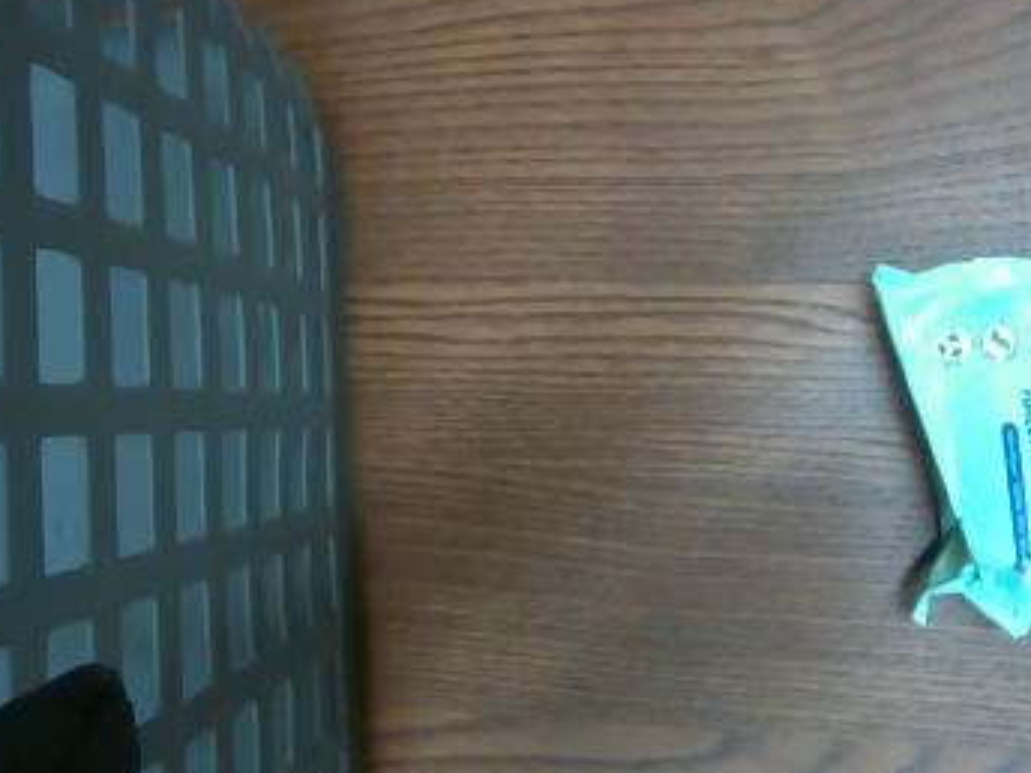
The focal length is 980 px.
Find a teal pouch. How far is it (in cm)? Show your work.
Pixel: (1002, 325)
Opposite edges: (1003, 257), (1024, 634)
Size in pixels = √((1024 - 1003)² + (634 - 257)²) = 378 px
Physical size ≈ 12.3 cm
Distance = focal length · physical size / size in pixels = 980 · 12.3 / 378 = 31.9 cm
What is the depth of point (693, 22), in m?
0.362
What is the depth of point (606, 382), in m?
0.363
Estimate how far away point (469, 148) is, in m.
0.374
